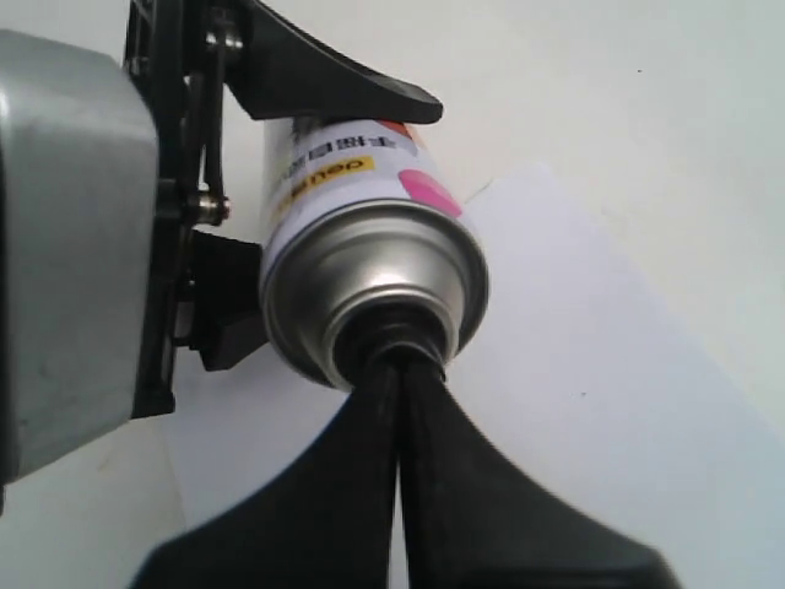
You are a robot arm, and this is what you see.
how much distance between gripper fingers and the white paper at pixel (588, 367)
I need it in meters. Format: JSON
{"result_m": 0.156}
